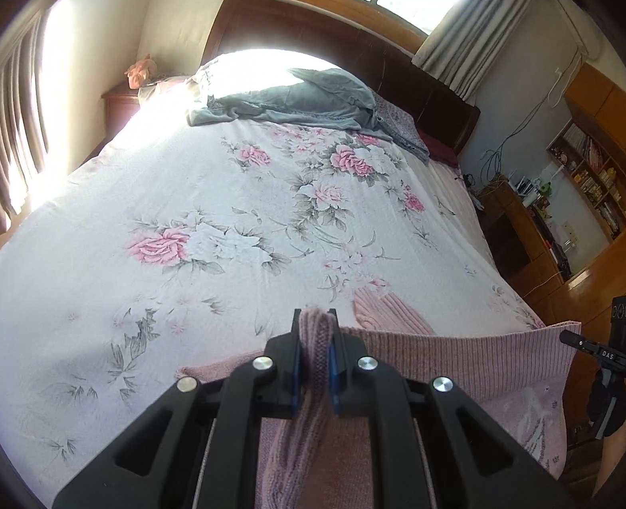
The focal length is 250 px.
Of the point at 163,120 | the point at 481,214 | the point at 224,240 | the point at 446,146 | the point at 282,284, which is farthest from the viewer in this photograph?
the point at 481,214

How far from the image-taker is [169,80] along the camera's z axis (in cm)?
81.9

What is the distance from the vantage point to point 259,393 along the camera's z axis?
6.4 cm

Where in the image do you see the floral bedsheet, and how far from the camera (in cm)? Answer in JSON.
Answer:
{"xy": [233, 219], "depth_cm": 42.3}

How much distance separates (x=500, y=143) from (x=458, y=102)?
707mm

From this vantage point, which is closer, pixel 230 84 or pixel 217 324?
pixel 217 324

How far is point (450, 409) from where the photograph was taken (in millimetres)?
52

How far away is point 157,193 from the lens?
38.4 centimetres

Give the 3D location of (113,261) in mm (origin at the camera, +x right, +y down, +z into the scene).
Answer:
(-272, 8, 252)

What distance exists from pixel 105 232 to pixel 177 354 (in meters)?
0.26

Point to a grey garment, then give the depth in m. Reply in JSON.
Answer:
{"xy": [297, 99], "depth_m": 0.772}

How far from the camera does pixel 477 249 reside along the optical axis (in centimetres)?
88.1

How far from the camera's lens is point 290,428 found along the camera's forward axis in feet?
0.28

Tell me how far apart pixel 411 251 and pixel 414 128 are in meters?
1.01

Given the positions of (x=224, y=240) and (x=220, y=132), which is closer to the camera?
(x=224, y=240)

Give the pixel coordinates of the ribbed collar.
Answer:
(377, 311)

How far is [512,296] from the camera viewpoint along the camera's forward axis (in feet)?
1.79

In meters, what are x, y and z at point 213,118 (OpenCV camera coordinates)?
(-0.289, -0.394, 0.591)

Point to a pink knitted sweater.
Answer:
(453, 362)

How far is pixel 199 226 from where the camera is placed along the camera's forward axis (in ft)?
1.20

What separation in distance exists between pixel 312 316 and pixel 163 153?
1.852 ft
